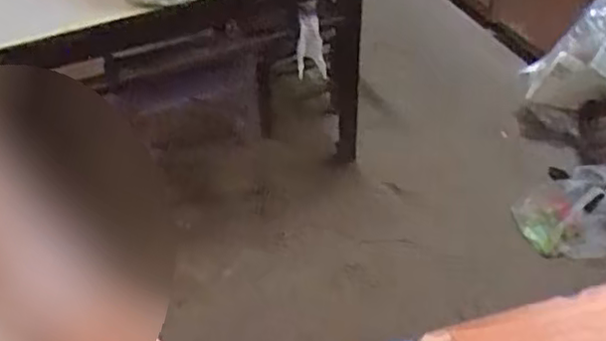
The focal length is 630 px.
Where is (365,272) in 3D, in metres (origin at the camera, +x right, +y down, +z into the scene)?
(0.168, 0.275, 1.696)

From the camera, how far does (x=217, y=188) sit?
1.732m

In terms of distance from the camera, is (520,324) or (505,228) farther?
(505,228)

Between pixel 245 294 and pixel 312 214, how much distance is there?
40.0cm

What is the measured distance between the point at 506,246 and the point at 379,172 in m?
0.457

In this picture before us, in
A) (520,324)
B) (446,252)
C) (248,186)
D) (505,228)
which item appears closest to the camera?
(520,324)

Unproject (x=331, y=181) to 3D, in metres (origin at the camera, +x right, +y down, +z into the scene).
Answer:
(0.088, 0.033, 1.915)

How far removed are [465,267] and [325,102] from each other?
61.8 cm

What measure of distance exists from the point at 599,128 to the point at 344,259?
32.38 inches

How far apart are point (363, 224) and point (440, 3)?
2.809 feet

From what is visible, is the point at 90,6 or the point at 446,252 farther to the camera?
the point at 446,252

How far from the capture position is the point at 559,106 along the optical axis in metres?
1.806

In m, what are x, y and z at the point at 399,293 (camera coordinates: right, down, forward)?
(0.250, 0.320, 1.637)

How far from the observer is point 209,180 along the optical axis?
1709 millimetres

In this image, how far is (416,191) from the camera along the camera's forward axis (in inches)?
79.53

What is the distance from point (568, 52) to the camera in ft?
5.582

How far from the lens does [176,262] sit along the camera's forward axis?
1483 mm

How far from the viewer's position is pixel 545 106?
182.9 cm

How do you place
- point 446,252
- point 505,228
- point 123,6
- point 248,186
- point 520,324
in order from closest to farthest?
1. point 520,324
2. point 123,6
3. point 446,252
4. point 248,186
5. point 505,228

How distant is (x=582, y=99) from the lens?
5.787 feet

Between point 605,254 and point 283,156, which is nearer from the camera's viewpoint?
point 605,254

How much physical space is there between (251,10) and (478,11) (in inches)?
45.61

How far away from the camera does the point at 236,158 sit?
1.743 meters
